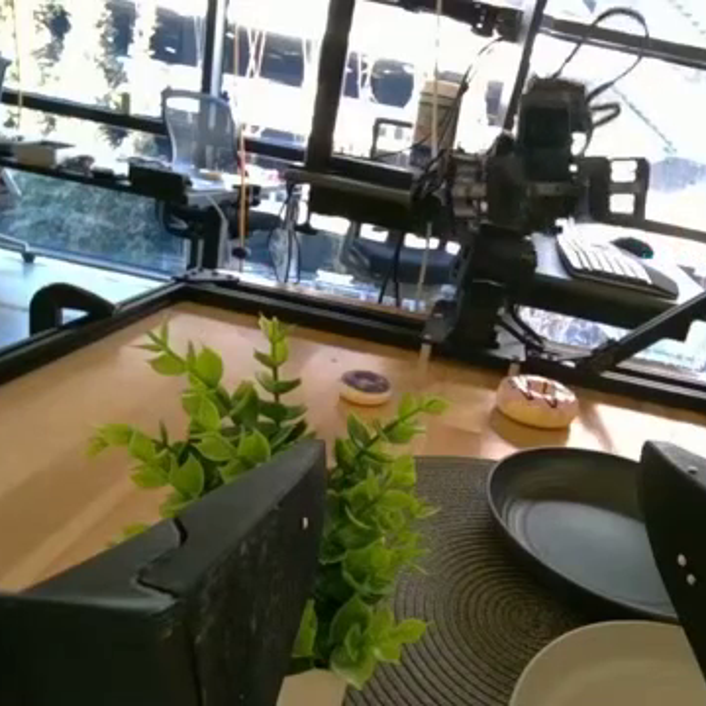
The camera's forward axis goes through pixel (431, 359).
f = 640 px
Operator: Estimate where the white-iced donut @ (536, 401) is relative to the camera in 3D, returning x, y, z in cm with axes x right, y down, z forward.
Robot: [10.2, 4.0, 61.6]
